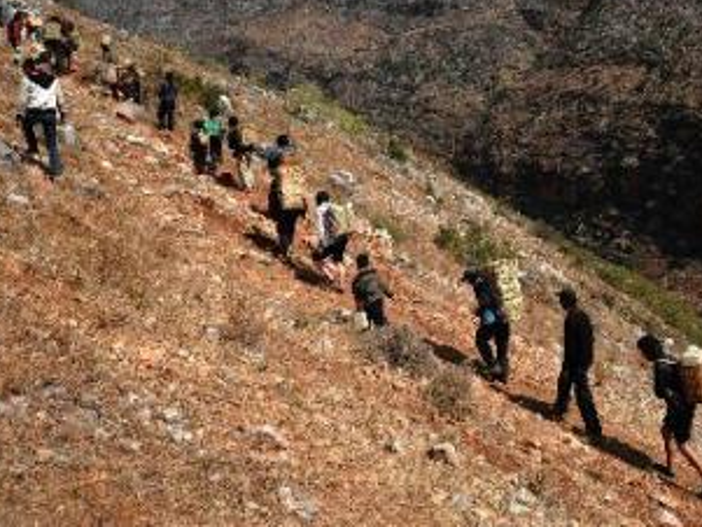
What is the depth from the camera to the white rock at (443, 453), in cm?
1097.7
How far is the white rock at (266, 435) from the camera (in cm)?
998.4
